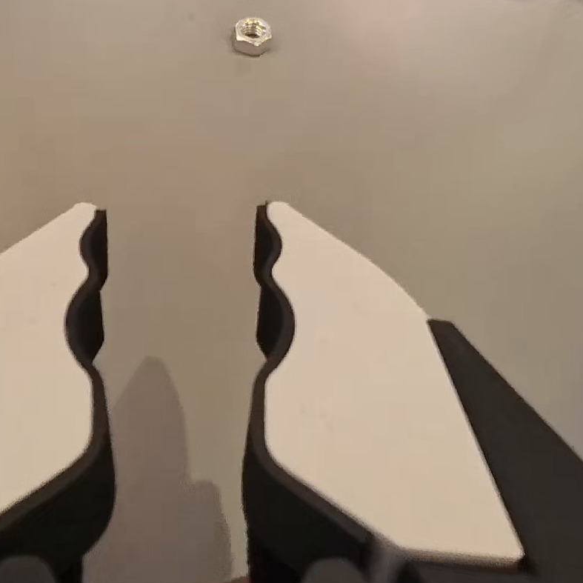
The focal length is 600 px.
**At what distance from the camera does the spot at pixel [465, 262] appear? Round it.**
roughly 24cm

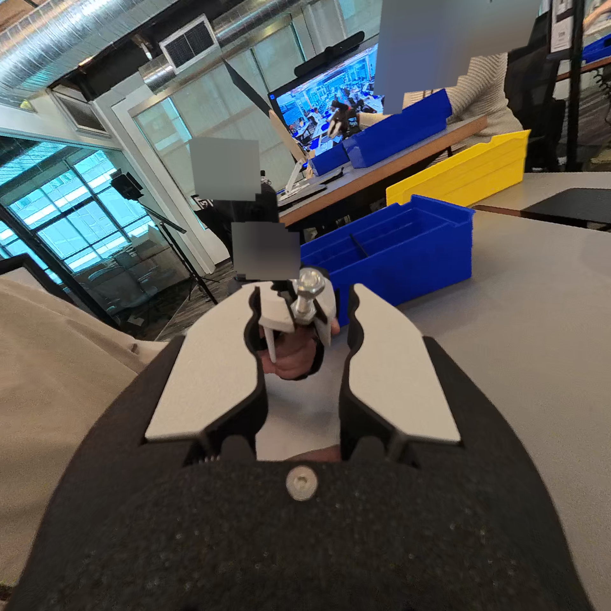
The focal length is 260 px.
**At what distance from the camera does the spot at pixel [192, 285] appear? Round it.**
roughly 448cm

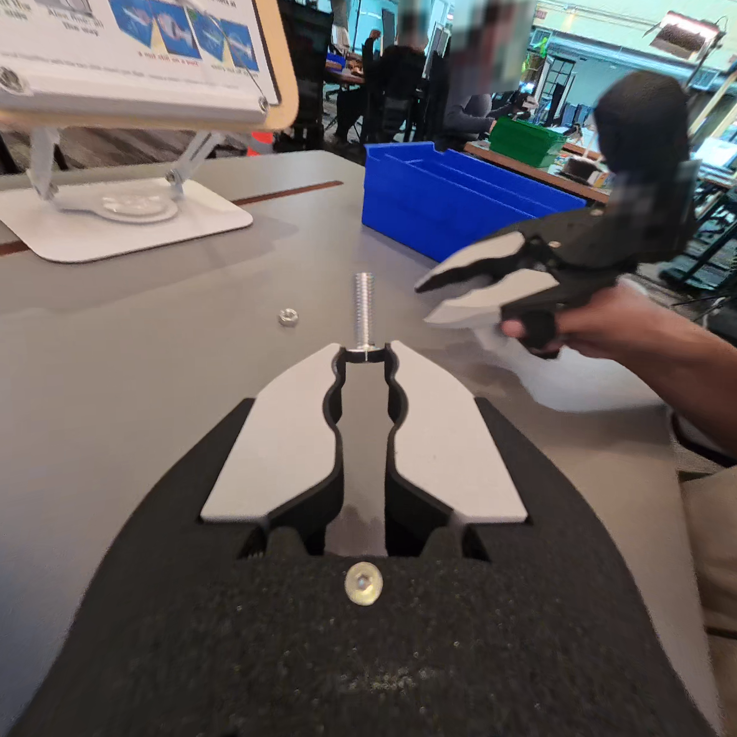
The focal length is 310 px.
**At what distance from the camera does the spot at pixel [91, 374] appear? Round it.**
roughly 21cm

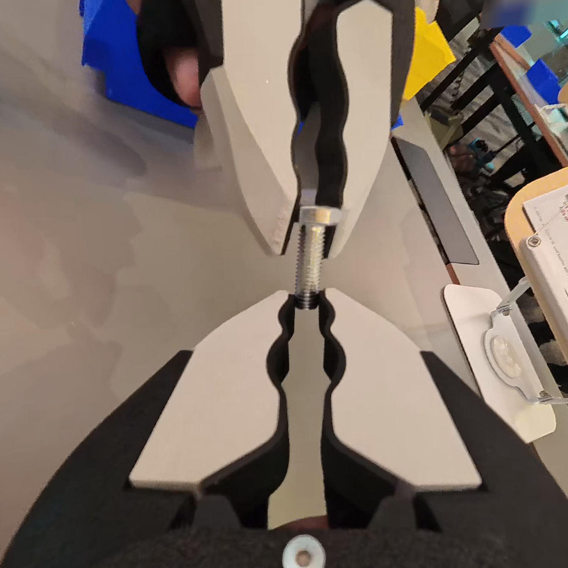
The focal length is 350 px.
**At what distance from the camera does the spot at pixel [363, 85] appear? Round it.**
roughly 13cm

